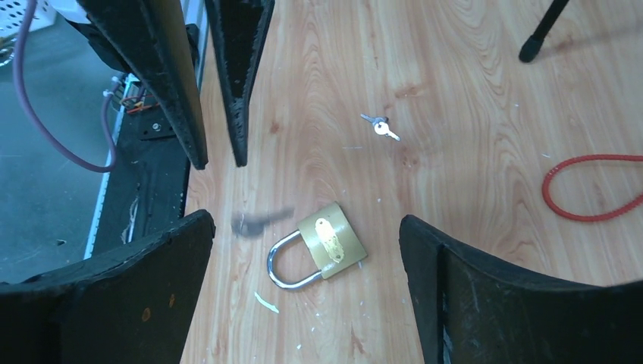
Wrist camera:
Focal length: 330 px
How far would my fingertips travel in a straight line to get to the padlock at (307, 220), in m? 0.199m
